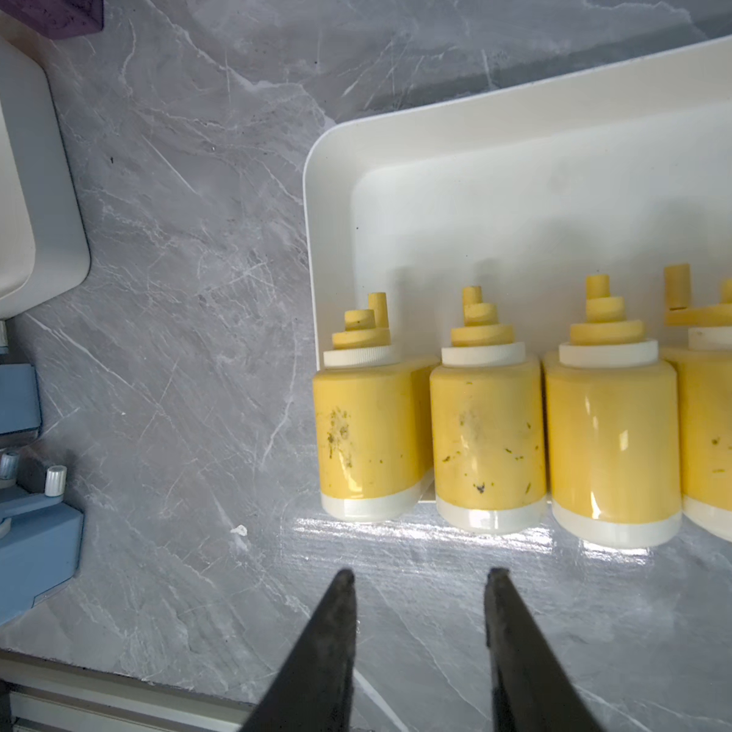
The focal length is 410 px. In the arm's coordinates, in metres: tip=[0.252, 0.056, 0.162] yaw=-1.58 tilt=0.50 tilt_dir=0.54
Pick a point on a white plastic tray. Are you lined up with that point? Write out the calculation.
White plastic tray: pixel (546, 145)
Where the gripper would land: (470, 492)
Offset right in the picture ≈ 0.026 m
Offset up in the picture ≈ 0.154 m
Picture right, in the arm's axes = (cos(yaw), sin(yaw)) = (cos(-1.58), sin(-1.58)) = (-0.009, -1.000)
Picture up, in the arm's axes = (-sin(yaw), cos(yaw)) = (1.000, -0.009)
Move = offset right × picture right + offset up × picture up = 0.026 × (-0.009, -1.000) + 0.154 × (1.000, -0.009) = (0.154, -0.027) m
Goal = tip + move = (0.252, 0.056) + (0.154, -0.027) = (0.406, 0.029) m
Length of the move = √(0.154² + (-0.027)²) = 0.156 m
Lined up (within 0.02 m)? 0.156 ≥ 0.02, so no
